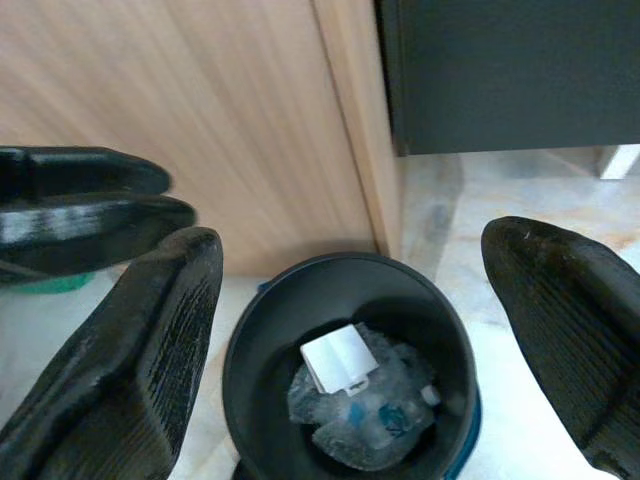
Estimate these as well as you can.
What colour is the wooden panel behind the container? Light brown.
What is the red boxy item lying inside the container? The boxy item is white, not red.
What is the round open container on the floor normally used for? It is normally used for holding rubbish.
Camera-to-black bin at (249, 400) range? 489 mm
